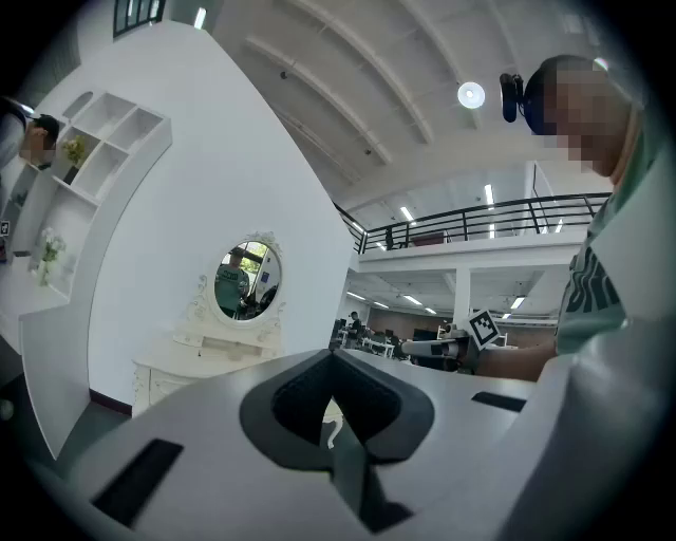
Operator: Taking 0.3 m as the threshold, is the table near (201, 364) beyond it from the camera? Reply YES or NO.
Robot: YES.
Operator: What's farther from the viewpoint: pixel (264, 242) or pixel (308, 253)?
Robot: Pixel (308, 253).
Operator: Distance, pixel (264, 242) to the table near (201, 364)? Use m.
Robot: 0.84 m.
Operator: what depth is pixel (402, 163) at
Use m.
Robot: 4.26 m.
Operator: Compared with pixel (350, 200), is pixel (414, 199) farther from the camera? Reply YES or NO.
Robot: NO.
Operator: Taking depth into account, what's the distance between pixel (414, 199) and pixel (370, 215)? Use m.
Robot: 1.71 m.
Operator: How far apart are pixel (402, 163) and pixel (308, 253) in real space, point to point? Use m.
Robot: 4.94 m.
Operator: Report the depth difference of pixel (370, 215) with respect to pixel (238, 134). Use m.
Robot: 4.79 m.
